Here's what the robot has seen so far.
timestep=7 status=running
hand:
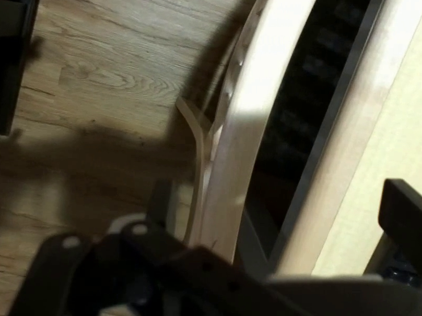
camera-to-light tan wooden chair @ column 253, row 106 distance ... 22.4 centimeters
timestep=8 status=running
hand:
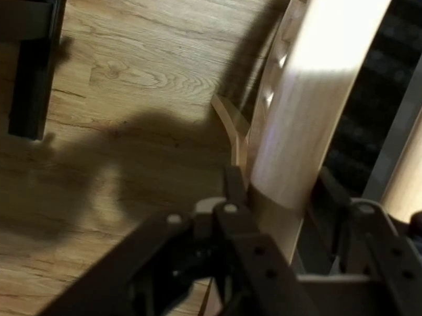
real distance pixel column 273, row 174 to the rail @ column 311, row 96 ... 3.3 centimeters
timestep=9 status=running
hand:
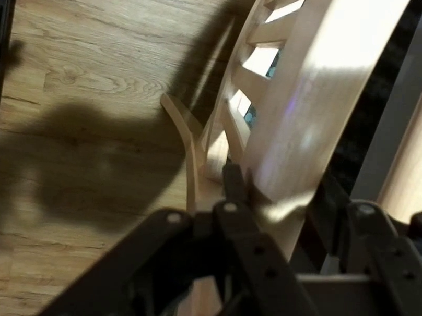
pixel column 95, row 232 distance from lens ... 111.2 centimeters
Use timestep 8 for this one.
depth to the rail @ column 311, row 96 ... 13.8 centimeters
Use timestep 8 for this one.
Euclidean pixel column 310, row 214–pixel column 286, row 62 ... 6.4 centimeters
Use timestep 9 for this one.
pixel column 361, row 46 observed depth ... 13.0 centimeters
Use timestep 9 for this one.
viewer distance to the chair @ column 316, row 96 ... 13.6 centimeters
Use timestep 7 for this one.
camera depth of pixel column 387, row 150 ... 35.6 centimeters
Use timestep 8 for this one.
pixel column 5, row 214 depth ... 113.4 centimeters
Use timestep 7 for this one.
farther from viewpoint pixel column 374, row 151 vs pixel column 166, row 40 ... pixel column 166, row 40
